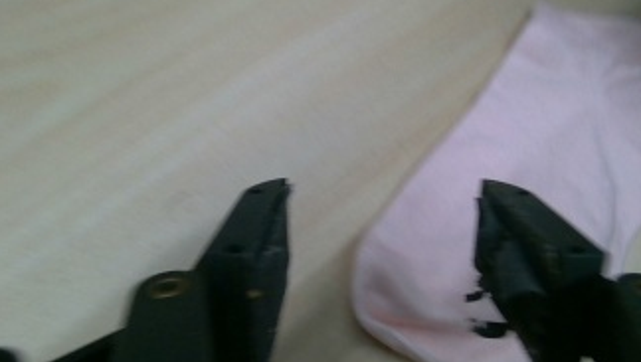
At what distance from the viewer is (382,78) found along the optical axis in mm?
178

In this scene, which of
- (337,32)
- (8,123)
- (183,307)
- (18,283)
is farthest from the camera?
(337,32)

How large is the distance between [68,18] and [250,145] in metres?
0.090

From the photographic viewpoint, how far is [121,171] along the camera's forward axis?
14.9cm

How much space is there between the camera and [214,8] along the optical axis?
18.4 cm

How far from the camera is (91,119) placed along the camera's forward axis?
15.7 centimetres

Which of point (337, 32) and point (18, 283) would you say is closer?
point (18, 283)

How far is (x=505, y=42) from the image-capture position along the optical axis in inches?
7.67

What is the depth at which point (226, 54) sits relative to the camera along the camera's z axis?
0.175m

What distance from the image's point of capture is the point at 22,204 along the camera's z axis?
14.1 centimetres

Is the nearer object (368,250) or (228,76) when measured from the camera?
(368,250)

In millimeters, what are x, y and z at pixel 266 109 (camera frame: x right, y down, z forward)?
(-20, -27, 165)

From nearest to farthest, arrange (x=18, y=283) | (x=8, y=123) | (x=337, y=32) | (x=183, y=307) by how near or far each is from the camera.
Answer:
(x=183, y=307), (x=18, y=283), (x=8, y=123), (x=337, y=32)

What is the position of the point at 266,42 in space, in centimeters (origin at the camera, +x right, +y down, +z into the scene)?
(-2.2, -5.7, 18.0)

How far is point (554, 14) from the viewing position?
0.207 meters

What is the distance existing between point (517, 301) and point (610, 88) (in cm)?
16.5

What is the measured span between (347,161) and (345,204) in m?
0.018

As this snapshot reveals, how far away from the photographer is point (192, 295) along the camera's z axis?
0.069m

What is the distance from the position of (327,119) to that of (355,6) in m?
0.062

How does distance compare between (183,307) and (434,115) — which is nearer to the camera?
(183,307)

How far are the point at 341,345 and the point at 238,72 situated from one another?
0.356 feet

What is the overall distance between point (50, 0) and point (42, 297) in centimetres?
11.8

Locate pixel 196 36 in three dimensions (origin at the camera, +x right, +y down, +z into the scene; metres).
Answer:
(-0.049, -0.058, 0.177)
